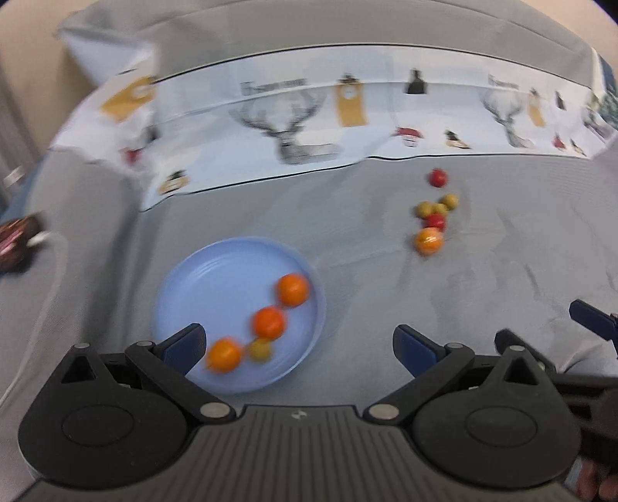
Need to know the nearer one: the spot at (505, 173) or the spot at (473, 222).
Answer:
the spot at (473, 222)
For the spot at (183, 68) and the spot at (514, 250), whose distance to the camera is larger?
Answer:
the spot at (183, 68)
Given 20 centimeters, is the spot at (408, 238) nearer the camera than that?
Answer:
no
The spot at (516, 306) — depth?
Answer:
roughly 31.1 centimeters
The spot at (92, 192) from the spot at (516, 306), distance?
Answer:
roughly 60.4 centimeters
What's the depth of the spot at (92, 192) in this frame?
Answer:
roughly 30.9 centimeters
